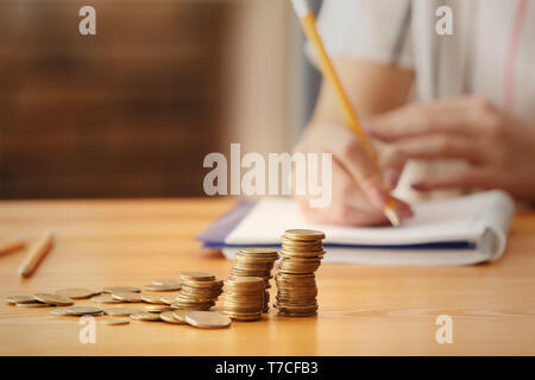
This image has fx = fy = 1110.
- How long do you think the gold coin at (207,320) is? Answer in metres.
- 0.026 m.
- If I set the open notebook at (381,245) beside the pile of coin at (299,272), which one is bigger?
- The open notebook.
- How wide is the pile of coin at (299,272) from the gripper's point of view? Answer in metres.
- 0.022 m.
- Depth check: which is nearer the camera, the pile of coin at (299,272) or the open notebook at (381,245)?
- The pile of coin.
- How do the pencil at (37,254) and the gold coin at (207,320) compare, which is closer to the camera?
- The gold coin.
